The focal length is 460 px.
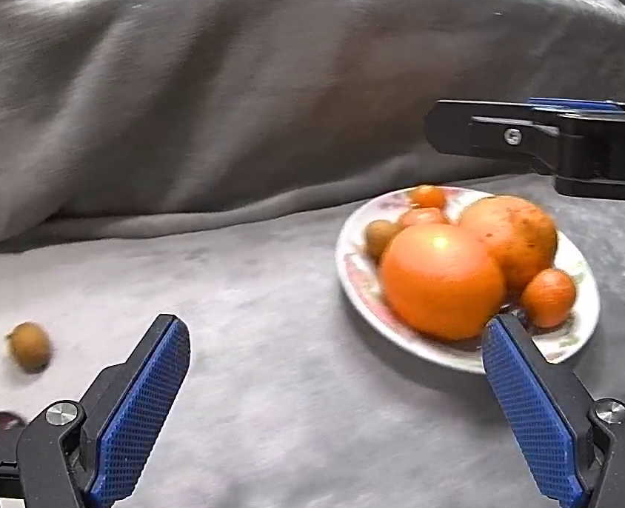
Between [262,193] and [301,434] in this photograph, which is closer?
[301,434]

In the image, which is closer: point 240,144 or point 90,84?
point 90,84

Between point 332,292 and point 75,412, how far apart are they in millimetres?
225

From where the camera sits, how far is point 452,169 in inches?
16.30

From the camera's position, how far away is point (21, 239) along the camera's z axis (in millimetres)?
307

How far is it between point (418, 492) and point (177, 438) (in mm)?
121

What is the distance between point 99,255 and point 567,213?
0.41 meters

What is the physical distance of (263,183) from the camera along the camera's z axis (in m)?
0.36

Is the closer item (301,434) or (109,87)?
(301,434)

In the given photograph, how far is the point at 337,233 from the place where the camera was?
345 mm

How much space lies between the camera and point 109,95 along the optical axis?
256mm

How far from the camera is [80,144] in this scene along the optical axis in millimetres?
266

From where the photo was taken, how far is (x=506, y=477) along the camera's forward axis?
196 millimetres

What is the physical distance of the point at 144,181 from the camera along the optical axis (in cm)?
32.5

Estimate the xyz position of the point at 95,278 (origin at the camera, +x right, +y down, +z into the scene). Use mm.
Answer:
(-149, 20, 289)

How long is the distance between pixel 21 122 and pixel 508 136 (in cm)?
28.5

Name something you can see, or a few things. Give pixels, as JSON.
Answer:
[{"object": "dark fruit", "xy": [9, 421]}]

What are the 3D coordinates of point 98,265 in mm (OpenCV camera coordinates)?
(-152, 11, 299)
